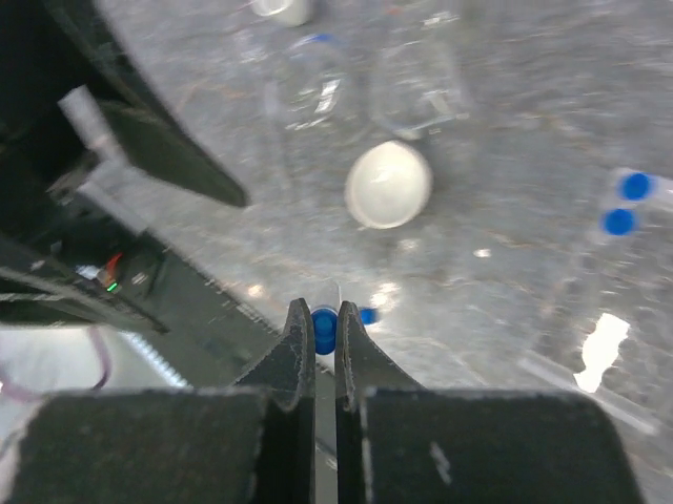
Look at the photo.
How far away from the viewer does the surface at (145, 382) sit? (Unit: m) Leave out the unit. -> 0.476
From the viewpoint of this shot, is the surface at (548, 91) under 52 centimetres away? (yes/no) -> yes
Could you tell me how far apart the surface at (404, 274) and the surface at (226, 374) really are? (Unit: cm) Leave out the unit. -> 21.4
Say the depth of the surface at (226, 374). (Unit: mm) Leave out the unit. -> 415
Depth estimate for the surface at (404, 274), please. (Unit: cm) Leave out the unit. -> 33.0
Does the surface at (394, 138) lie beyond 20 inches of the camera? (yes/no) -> no
